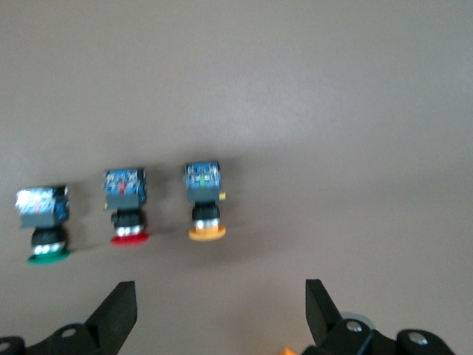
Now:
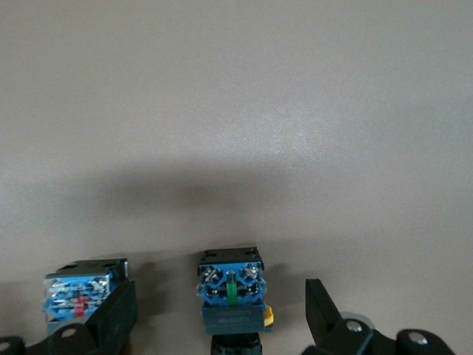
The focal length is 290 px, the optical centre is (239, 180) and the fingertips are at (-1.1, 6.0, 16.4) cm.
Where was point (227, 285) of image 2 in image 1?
[199, 177]
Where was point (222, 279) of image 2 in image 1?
[197, 172]
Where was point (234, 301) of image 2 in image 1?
[203, 185]
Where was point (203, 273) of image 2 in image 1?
[187, 169]
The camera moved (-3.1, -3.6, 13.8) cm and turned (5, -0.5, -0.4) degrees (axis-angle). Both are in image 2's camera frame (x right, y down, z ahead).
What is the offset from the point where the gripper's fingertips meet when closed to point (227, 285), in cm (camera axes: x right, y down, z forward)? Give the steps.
In image 1: (199, 177)
Lens distortion: small
With the camera's turn undone = (199, 177) rotated by (-5, 0.5, 0.4) degrees = (201, 202)
Disparity in y = 202 - 285 = -83 px
Pixels from centre = 202 - 180 = 22 px
Depth = (focal length * move down - pixels from centre * move ahead) / disparity = (290 * (-3.6) - 22 * 13.8) / (-83) = (-1044 - 303.6) / (-83) = -1347.6 / (-83) = 16.2 cm
Right of the camera = (x - centre x) * depth / focal length = (227 - 239) * 16.2 / 290 = -0.7 cm
Down from the camera = (y - centre y) * depth / focal length = (285 - 180) * 16.2 / 290 = 5.9 cm
Offset = (right, down, depth) - fingertips = (-0.7, 5.9, 16.2) - (-1.1, 6.0, 16.4) = (0.4, -0.1, -0.2) cm
Is that point where the fingertips would close? yes
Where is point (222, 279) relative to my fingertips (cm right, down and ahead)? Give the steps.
In image 1: (197, 172)
Lens distortion: small
With the camera's turn undone = (197, 172) rotated by (-5, 0.5, 0.4) degrees = (199, 197)
Disparity in y = 197 - 279 = -82 px
Pixels from centre = 197 - 180 = 17 px
Depth = (focal length * move down - pixels from centre * move ahead) / disparity = (290 * (-3.6) - 17 * 13.8) / (-82) = (-1044 - 234.6) / (-82) = -1278.6 / (-82) = 15.6 cm
Right of the camera = (x - centre x) * depth / focal length = (222 - 239) * 15.6 / 290 = -0.9 cm
Down from the camera = (y - centre y) * depth / focal length = (279 - 180) * 15.6 / 290 = 5.3 cm
Offset = (right, down, depth) - fingertips = (-0.9, 5.3, 15.6) - (-1.1, 6.0, 16.4) = (0.2, -0.7, -0.8) cm
Is that point where the fingertips would close? yes
